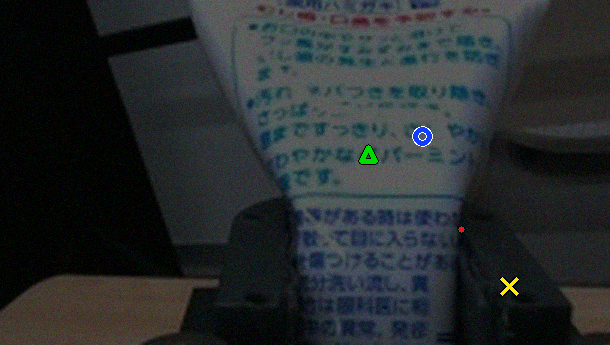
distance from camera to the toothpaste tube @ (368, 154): 0.095 meters
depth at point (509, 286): 0.076 meters
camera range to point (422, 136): 0.096 meters
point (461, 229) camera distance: 0.093 meters
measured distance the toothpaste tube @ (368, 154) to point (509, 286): 0.029 meters
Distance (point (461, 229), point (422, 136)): 0.015 meters
